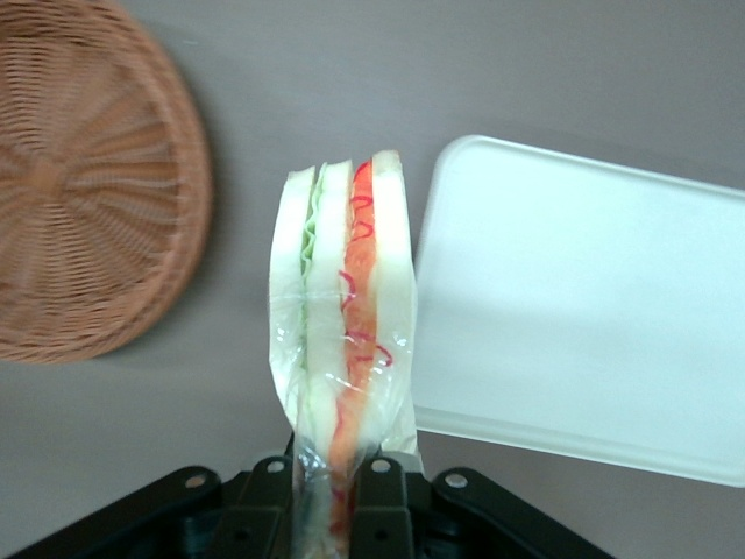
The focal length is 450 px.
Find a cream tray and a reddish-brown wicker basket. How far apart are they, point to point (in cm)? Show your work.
Cream tray: at (581, 309), depth ≈ 40.3 cm
Reddish-brown wicker basket: at (80, 185), depth ≈ 37.1 cm
Gap in the image plane ≈ 44.1 cm
Depth gap = 40.3 − 37.1 = 3.2 cm
Total distance = √(gap in the image plane² + depth gap²) = √(44.1² + 3.2²) = 44.2 cm
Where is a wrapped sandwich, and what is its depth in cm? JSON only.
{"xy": [343, 315], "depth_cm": 13.2}
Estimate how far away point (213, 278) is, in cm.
39.9
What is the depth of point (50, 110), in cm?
36.0
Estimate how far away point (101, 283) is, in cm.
38.7
